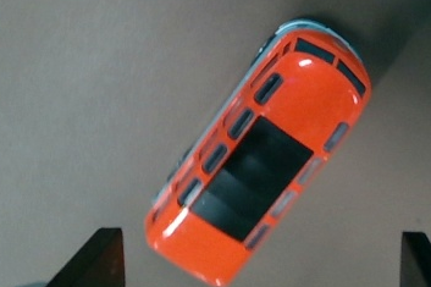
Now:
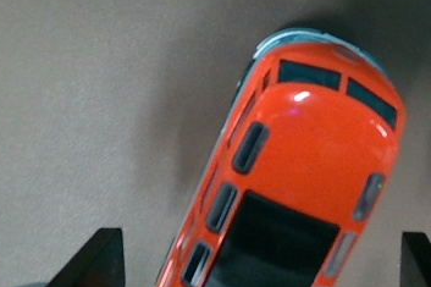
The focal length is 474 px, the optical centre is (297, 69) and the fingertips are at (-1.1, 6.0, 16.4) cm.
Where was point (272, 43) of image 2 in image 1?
[292, 26]
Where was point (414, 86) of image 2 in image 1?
[381, 80]
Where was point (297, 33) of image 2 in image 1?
[309, 23]
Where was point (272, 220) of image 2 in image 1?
[272, 138]
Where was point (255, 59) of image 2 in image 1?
[277, 34]
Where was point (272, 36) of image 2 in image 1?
[291, 21]
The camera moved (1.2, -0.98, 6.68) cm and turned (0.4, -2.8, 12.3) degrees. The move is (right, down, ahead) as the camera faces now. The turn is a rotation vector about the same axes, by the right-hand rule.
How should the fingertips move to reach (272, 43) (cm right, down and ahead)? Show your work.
In image 1: (292, 26)
Lens distortion: small
Corrected for the turn = (292, 26) rotated by (-0.4, 2.8, -12.3) degrees = (306, 29)
Disparity in x = 306 - 272 = 34 px
Pixels from centre = 306 - 297 = 9 px
Depth = (focal length * move right - pixels from centre * move ahead) / disparity = (474 * 1.2 - 9 * 6.68) / 34 = (568.8 - 60.12) / 34 = 508.68 / 34 = 15.0 cm
Right of the camera = (x - centre x) * depth / focal length = (272 - 297) * 15.0 / 474 = -0.8 cm
Down from the camera = (y - centre y) * depth / focal length = (43 - 69) * 15.0 / 474 = -0.8 cm
Offset = (right, down, depth) - fingertips = (-0.8, -0.8, 15.0) - (-1.1, 6.0, 16.4) = (0.3, -6.8, -1.4) cm
Between the fingers? no
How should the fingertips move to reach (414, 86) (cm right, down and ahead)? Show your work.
In image 1: (381, 80)
Lens distortion: small
Corrected for the turn = (381, 80) rotated by (-0.4, 2.8, -12.3) degrees = (406, 63)
Disparity in y = 63 - 86 = -23 px
Pixels from centre = 63 - 69 = -6 px
Depth = (focal length * move down - pixels from centre * move ahead) / disparity = (474 * (-0.98) - (-6) * 6.68) / (-23) = (-464.52 - (-40.08)) / (-23) = -424.44 / (-23) = 18.5 cm
Right of the camera = (x - centre x) * depth / focal length = (414 - 297) * 18.5 / 474 = 4.6 cm
Down from the camera = (y - centre y) * depth / focal length = (86 - 69) * 18.5 / 474 = 0.7 cm
Offset = (right, down, depth) - fingertips = (4.6, 0.7, 18.5) - (-1.1, 6.0, 16.4) = (5.7, -5.3, 2.1) cm
Between the fingers? no
